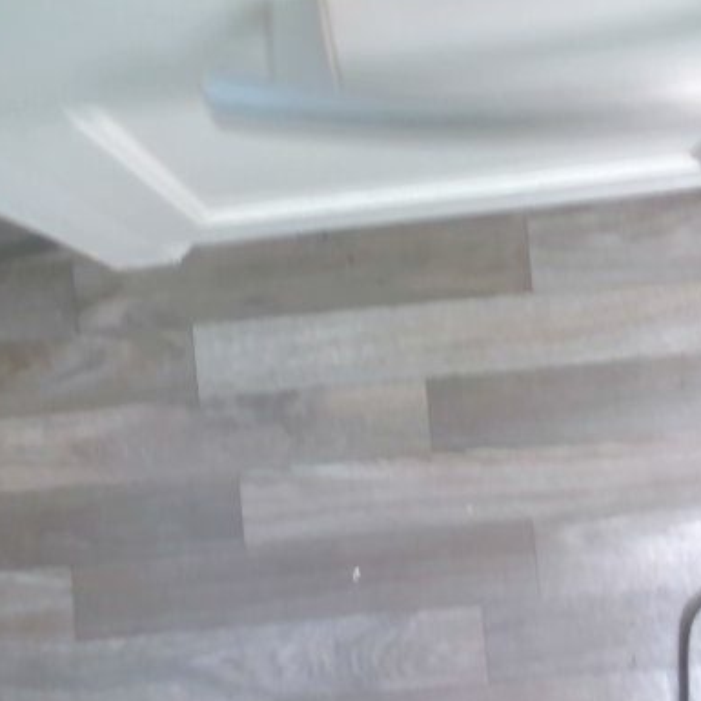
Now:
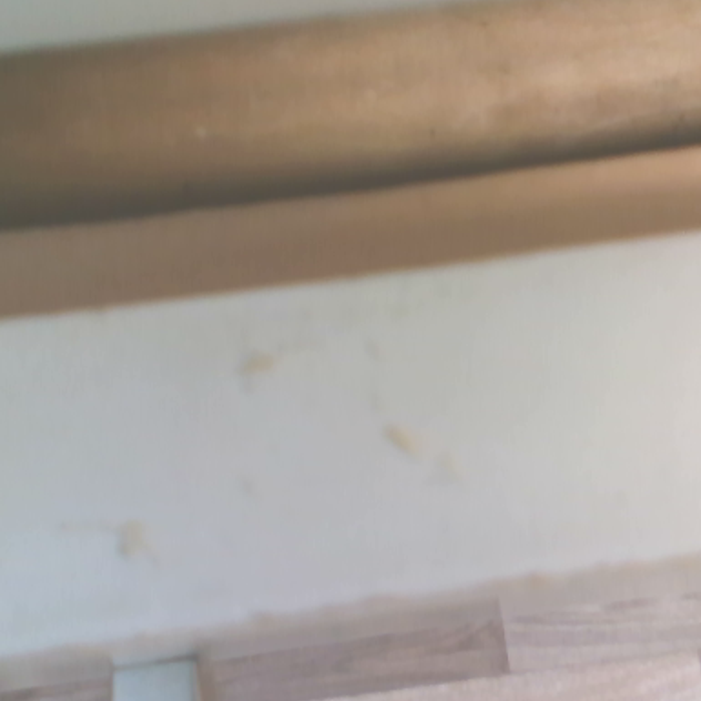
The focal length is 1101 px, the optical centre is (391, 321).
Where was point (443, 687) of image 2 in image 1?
[472, 302]
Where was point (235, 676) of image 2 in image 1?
[289, 286]
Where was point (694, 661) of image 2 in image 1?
[700, 287]
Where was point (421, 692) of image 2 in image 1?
[453, 305]
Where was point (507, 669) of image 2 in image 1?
[530, 288]
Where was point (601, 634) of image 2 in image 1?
[618, 261]
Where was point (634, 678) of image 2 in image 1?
[644, 299]
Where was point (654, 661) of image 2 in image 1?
[664, 286]
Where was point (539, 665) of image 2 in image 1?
[560, 286]
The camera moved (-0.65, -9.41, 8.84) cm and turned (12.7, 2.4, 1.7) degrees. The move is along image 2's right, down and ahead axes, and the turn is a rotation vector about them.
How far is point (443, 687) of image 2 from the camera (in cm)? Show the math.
Same point in image 1: (472, 302)
Lens distortion: small
Without the rotation = (472, 302) rotated by (-12.7, -2.4, -1.7) degrees = (430, 547)
Parallax in y = 547 − 687 = -140 px
Pixels from centre = 547 − 321 = 226 px
Depth = (focal length × move down − pixels from centre × move ahead) / parallax = (1101 × (-9.41) − 226 × 8.84) / (-140) = (-10360.41 − 1997.84) / (-140) = -12358.25 / (-140) = 88.3 cm
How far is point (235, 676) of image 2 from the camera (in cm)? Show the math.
Same point in image 1: (289, 286)
Lens distortion: small
Without the rotation = (289, 286) rotated by (-12.7, -2.4, -1.7) degrees = (242, 537)
Parallax in y = 537 − 676 = -139 px
Pixels from centre = 537 − 321 = 216 px
Depth = (focal length × move down − pixels from centre × move ahead) / parallax = (1101 × (-9.41) − 216 × 8.84) / (-139) = (-10360.41 − 1909.44) / (-139) = -12269.85 / (-139) = 88.3 cm
